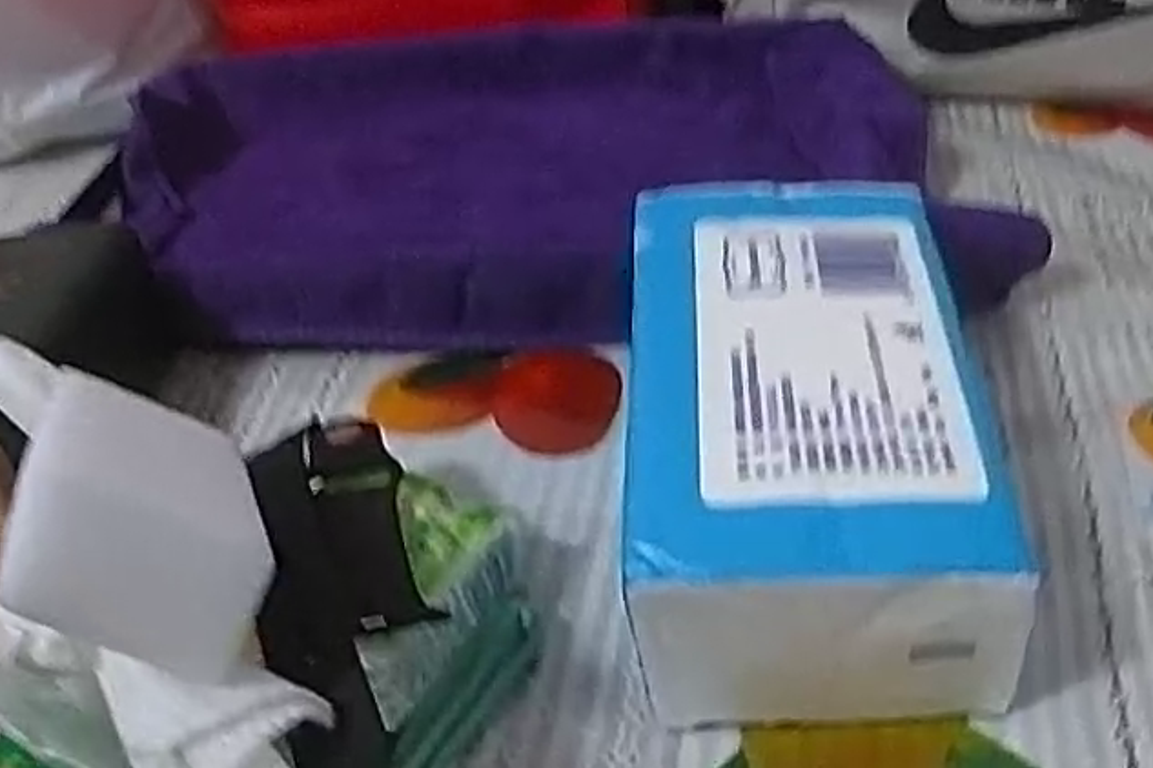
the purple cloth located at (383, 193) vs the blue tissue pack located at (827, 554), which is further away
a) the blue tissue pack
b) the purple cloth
b
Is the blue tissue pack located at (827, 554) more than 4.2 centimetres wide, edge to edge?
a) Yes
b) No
a
